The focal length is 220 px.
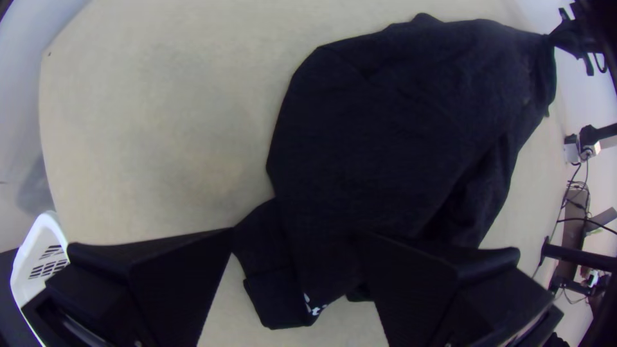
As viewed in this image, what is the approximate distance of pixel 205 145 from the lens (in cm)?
14.4

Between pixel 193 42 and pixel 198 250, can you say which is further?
pixel 193 42

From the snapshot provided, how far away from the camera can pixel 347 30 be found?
156mm

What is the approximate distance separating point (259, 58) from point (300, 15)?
0.058 metres

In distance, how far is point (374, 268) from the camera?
89 mm

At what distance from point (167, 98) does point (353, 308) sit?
0.725 feet

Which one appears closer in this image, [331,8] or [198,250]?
[198,250]

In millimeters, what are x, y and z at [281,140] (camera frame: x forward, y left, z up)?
(143, 7, 24)

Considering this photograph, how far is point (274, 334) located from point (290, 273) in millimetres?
71

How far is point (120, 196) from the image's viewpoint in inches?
5.35

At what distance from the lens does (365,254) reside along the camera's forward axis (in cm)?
9.8

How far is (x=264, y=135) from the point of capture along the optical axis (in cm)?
14.8

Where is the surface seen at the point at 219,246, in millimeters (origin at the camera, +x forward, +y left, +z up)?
(92, 33, -31)

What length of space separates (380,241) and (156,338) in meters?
0.091

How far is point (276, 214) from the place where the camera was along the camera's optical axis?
136 millimetres

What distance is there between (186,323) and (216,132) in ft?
0.392

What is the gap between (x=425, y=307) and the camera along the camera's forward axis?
51 millimetres

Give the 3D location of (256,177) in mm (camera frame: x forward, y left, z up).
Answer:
(148, 25, 1)

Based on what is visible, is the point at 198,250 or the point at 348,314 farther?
the point at 348,314

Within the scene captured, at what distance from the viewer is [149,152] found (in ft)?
0.457

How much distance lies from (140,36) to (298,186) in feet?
0.647
